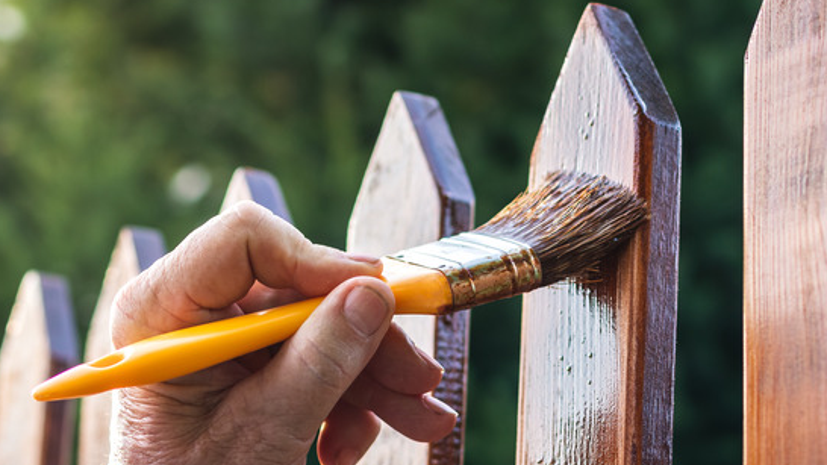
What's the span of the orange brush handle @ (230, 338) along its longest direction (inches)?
Around 5.8 in long.

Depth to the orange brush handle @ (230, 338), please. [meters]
Around 0.498 m.

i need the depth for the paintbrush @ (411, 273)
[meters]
About 0.515 m.

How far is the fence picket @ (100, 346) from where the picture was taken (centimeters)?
About 89.5 cm from the camera.

